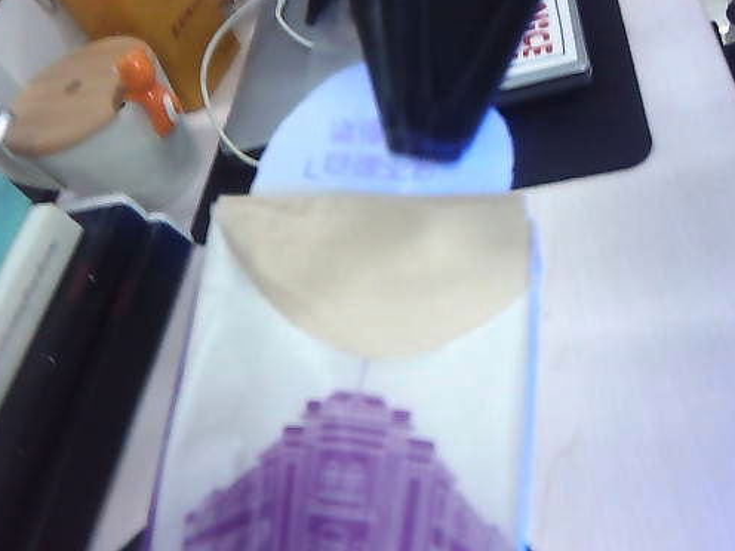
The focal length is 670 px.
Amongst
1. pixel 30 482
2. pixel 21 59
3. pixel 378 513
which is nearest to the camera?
pixel 378 513

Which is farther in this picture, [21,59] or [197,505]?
[21,59]

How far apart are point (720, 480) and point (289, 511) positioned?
203mm

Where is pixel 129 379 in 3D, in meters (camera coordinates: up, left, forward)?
(-0.054, 0.122, 0.352)

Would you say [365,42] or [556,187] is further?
[556,187]

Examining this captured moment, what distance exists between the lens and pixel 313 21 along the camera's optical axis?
47.9 centimetres

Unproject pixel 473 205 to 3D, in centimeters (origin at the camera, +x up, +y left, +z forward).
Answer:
(1.0, -1.5, 9.6)

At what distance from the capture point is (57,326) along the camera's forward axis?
1.106 ft

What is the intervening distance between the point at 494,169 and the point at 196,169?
39.0 centimetres

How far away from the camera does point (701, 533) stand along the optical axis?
22.4cm

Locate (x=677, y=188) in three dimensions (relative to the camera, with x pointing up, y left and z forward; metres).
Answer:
(0.041, -0.146, 0.312)

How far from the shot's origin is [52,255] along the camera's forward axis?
0.358 meters

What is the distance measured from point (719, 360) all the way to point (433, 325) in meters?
0.211

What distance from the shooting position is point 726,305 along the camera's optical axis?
0.269m

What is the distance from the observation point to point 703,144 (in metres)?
0.323

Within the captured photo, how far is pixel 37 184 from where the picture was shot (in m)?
0.465

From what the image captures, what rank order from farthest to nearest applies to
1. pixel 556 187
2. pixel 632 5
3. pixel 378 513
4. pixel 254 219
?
pixel 632 5 → pixel 556 187 → pixel 254 219 → pixel 378 513

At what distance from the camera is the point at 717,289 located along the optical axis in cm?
27.5

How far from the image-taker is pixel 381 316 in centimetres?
9.3

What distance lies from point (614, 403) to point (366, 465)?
0.204 m

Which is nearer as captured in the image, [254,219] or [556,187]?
[254,219]

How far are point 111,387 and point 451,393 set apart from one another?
0.962 ft

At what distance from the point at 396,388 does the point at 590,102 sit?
0.320m
